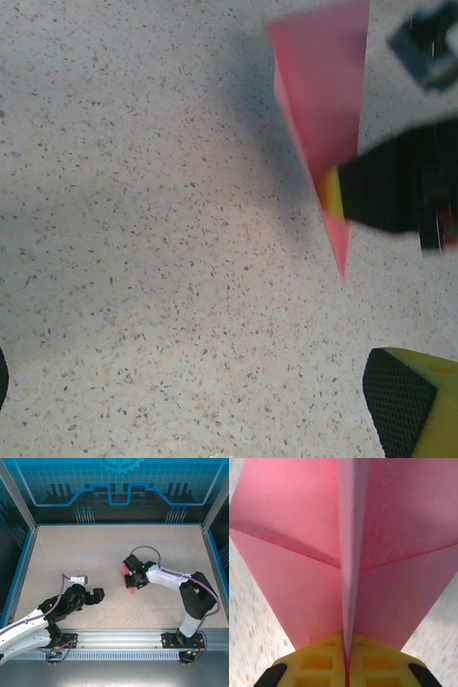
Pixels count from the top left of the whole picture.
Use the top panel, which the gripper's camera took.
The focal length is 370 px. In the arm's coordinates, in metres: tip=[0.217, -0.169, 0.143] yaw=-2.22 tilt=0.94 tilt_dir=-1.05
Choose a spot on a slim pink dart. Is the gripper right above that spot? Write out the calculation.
Slim pink dart: pixel (324, 105)
Going straight down, the gripper lands at: (71, 366)
Gap right in the image: about 0.140 m
Gap up in the image: about 0.174 m
Image right, in the arm's axes = (cos(yaw), sin(yaw)) = (cos(-2.22), sin(-2.22)) = (-0.605, -0.797)
Image up, in the arm's axes = (-sin(yaw), cos(yaw)) = (0.797, -0.605)
Move = gap right * image right + gap up * image up = 0.140 * (-0.605, -0.797) + 0.174 * (0.797, -0.605) = (0.054, -0.217) m
New position = tip + move = (0.217, -0.169) + (0.054, -0.217) = (0.271, -0.386) m
Length of the move = sqrt(0.054^2 + (-0.217)^2) = 0.224 m
Lined up (within 0.02 m)? 0.224 >= 0.02, so no
